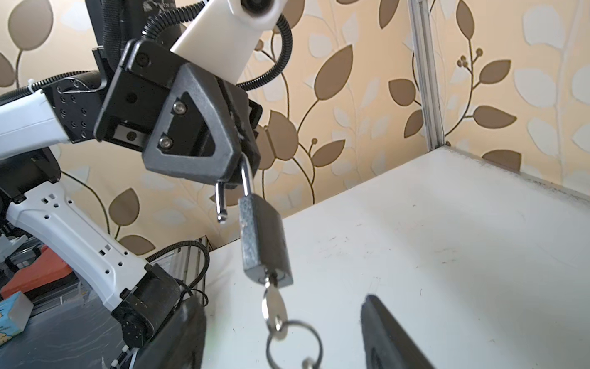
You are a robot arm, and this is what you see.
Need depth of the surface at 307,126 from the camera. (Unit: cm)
approximately 76.0 cm
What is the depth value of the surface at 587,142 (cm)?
approximately 50.4 cm
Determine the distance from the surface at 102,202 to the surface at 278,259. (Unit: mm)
approximately 760 mm
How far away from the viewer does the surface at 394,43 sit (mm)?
approximately 740 mm
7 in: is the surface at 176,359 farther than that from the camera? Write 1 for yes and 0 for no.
0
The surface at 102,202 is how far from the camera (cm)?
approximately 69.6 cm
